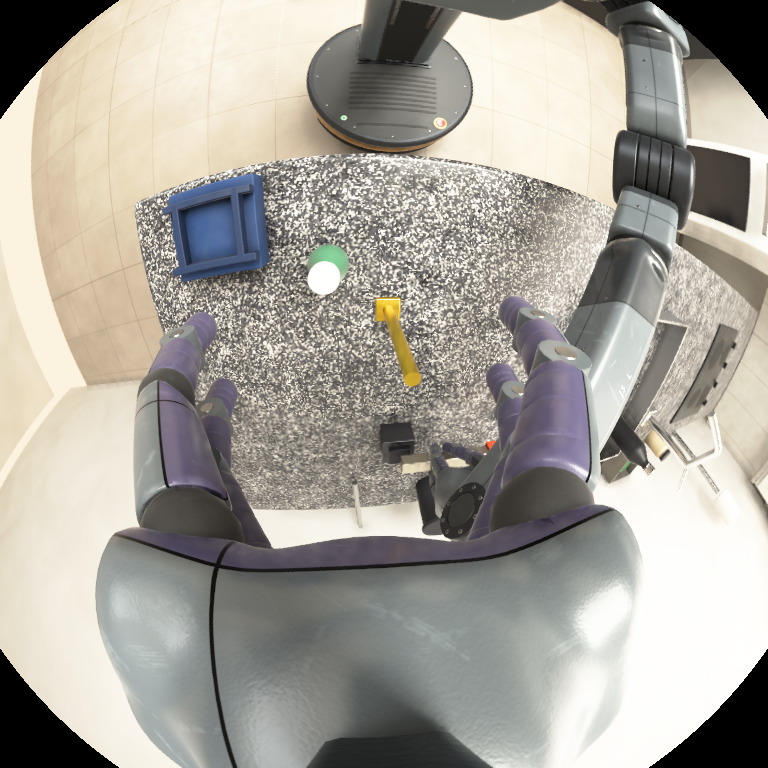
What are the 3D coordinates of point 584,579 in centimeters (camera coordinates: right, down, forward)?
(2.6, 2.5, 2.3)

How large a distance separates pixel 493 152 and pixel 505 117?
219 millimetres

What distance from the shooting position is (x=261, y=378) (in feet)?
1.445

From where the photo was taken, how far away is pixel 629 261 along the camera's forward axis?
0.512ft

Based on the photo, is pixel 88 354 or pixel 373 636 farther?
pixel 88 354

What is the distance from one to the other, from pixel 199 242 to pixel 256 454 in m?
0.435

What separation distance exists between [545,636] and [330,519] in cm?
88.2

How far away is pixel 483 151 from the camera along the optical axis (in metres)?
0.915

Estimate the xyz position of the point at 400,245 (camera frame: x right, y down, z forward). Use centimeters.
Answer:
(2.2, -18.5, 34.4)

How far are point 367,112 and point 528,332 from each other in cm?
103.3

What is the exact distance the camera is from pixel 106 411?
110.3 centimetres

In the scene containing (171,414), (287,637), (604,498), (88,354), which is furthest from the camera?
(88,354)

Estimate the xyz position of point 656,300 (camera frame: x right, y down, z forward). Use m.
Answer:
(0.237, -0.072, 0.154)

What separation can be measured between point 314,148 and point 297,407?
1.101 meters

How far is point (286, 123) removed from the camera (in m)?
0.764

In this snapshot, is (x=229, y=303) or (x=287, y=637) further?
(x=229, y=303)

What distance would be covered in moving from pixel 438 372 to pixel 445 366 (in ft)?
0.053

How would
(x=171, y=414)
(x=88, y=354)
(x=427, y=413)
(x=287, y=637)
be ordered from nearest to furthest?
(x=287, y=637) → (x=171, y=414) → (x=427, y=413) → (x=88, y=354)

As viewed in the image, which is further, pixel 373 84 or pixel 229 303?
pixel 373 84

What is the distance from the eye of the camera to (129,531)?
28mm

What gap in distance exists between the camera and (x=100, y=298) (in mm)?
1003

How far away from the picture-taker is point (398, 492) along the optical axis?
691mm

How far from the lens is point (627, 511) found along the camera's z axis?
2.336 feet
